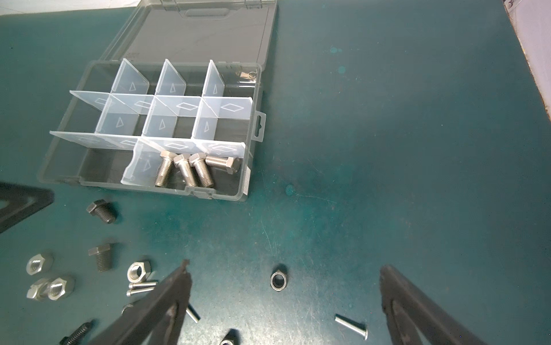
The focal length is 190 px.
Suppose the image is mirrored so that its top and bottom trade places. Is the dark grey plastic organizer case at (157, 98) then on the right or left side? -> left
To drag the dark grey plastic organizer case at (157, 98) toward the centre of the photo, which way should it be pulled, left or right? -> right
